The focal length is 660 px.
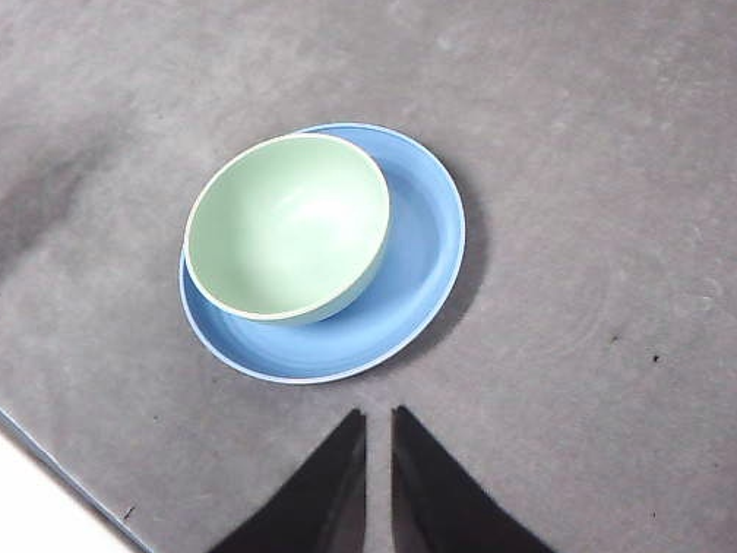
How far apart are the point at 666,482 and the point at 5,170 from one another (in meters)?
0.575

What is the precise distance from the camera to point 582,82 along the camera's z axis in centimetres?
49.1

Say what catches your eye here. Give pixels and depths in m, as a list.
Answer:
- green bowl [288,227]: 0.478 m
- blue plate [423,237]: 0.452 m

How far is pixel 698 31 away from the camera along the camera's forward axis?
48.8 centimetres

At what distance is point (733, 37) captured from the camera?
1.570ft

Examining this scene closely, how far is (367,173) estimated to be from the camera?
43.2cm

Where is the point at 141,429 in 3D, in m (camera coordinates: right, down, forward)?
(-0.152, 0.102, 0.444)

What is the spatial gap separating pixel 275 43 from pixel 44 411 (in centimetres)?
35.7

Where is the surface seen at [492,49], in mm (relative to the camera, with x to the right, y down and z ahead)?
(99, -183, 528)

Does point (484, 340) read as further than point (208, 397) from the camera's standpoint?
No

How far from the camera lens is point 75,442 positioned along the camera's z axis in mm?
450

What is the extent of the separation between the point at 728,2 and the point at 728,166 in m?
0.153

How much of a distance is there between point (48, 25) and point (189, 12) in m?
0.160

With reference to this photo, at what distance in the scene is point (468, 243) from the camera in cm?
45.0

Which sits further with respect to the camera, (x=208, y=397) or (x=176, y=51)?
(x=176, y=51)

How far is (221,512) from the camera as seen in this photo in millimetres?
405

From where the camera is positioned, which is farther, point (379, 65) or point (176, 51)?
point (176, 51)

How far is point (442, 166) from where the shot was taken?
1.489ft
